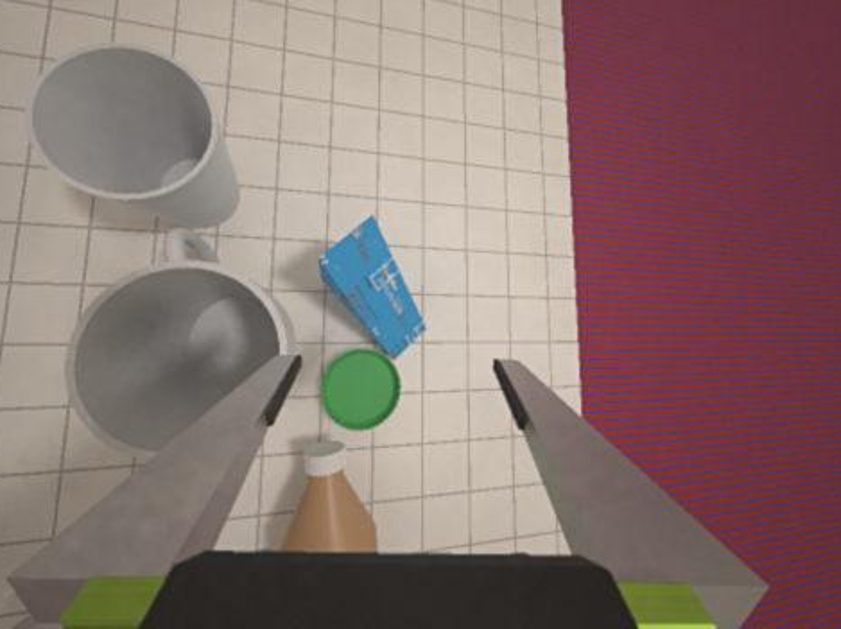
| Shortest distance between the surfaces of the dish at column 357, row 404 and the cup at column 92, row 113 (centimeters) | 14.9cm |
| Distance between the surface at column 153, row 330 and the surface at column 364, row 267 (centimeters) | 14.2cm |
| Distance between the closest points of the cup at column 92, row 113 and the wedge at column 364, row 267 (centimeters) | 8.0cm |
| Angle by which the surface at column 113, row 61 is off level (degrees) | 83° |
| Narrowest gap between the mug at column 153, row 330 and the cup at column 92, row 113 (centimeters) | 1.4cm |
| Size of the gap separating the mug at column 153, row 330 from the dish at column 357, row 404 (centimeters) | 2.9cm |
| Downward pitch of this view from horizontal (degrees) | 74° |
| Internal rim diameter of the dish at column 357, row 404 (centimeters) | 6.6cm |
